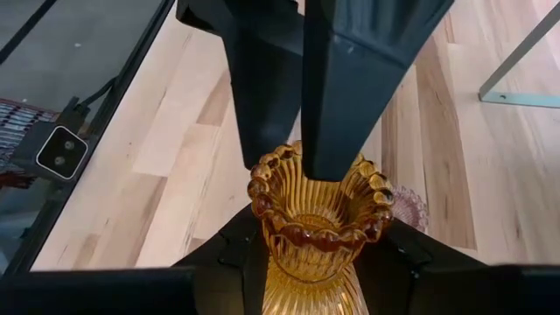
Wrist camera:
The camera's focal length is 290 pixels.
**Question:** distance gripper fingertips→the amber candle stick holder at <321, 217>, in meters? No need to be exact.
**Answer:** The gap is 0.01 m.

